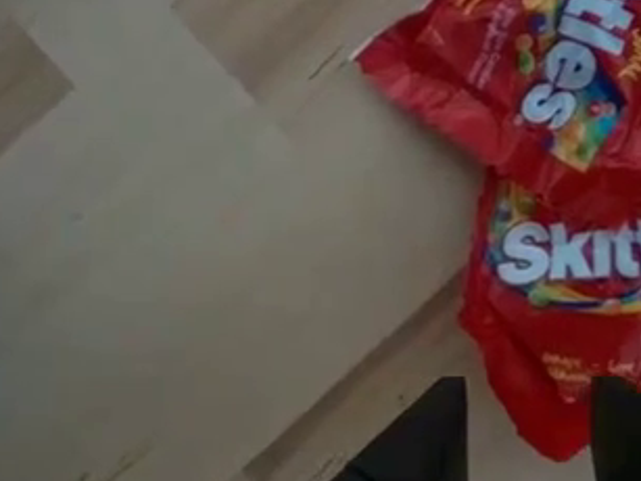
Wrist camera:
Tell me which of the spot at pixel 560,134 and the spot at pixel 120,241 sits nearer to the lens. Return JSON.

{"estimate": "spot at pixel 560,134"}

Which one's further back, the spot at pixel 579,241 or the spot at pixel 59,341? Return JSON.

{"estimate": "spot at pixel 59,341"}

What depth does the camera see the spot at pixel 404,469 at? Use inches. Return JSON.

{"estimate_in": 2.8}

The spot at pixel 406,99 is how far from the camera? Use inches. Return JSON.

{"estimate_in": 6.0}

